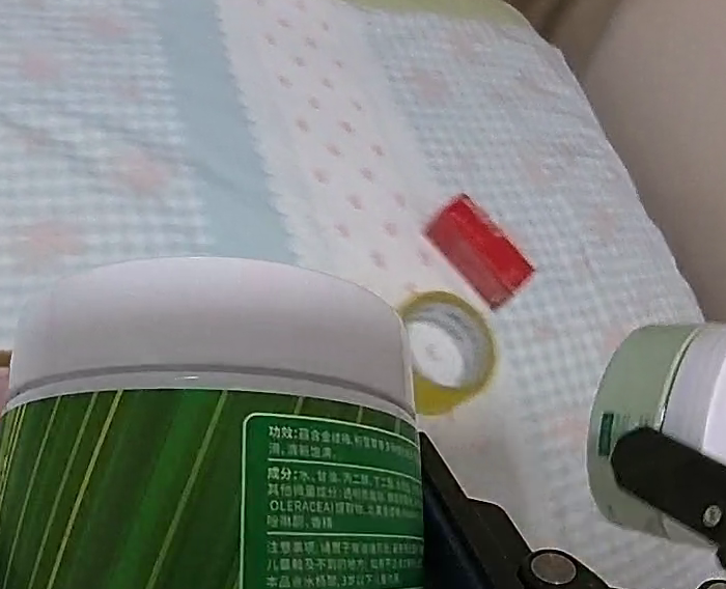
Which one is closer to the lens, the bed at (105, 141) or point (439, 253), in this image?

The bed at (105, 141)

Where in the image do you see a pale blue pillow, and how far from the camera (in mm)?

There isn't a pale blue pillow in this view.

